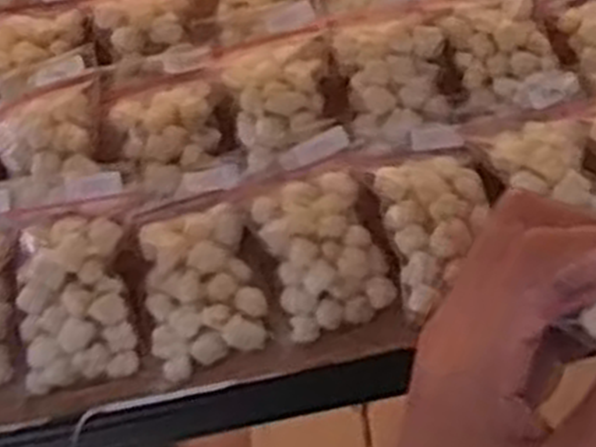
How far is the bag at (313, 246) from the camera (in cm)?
35.5
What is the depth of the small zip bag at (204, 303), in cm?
34.9
